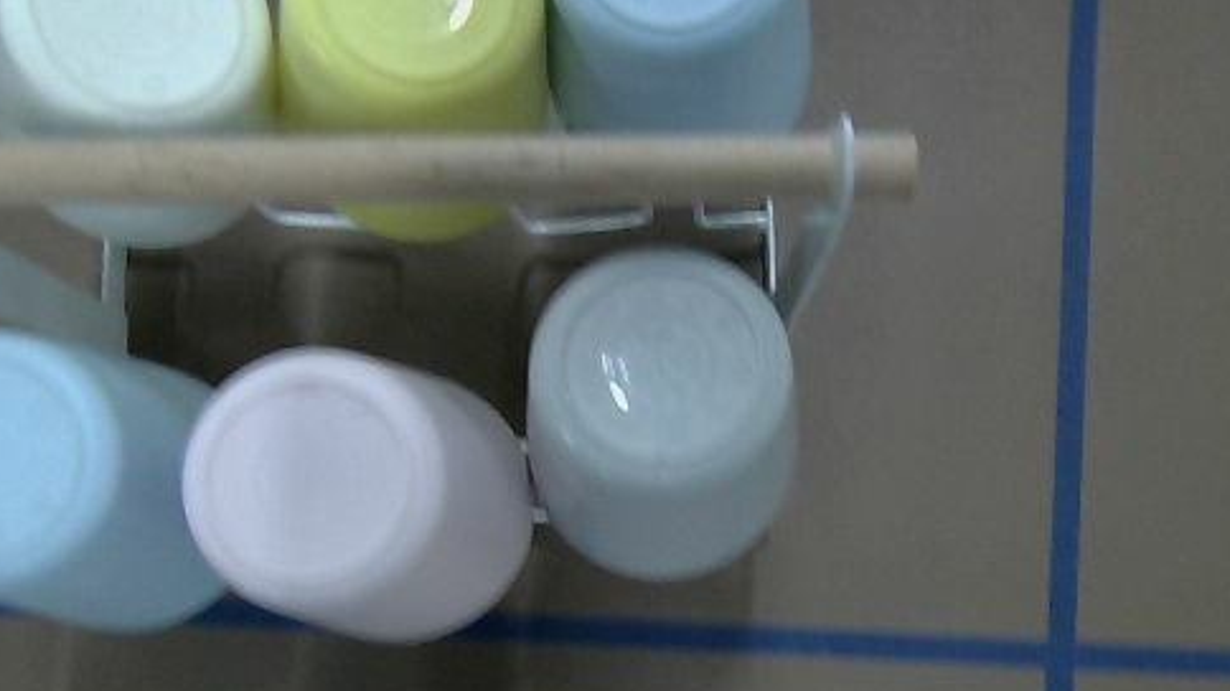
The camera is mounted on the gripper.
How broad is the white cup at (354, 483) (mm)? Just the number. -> 59
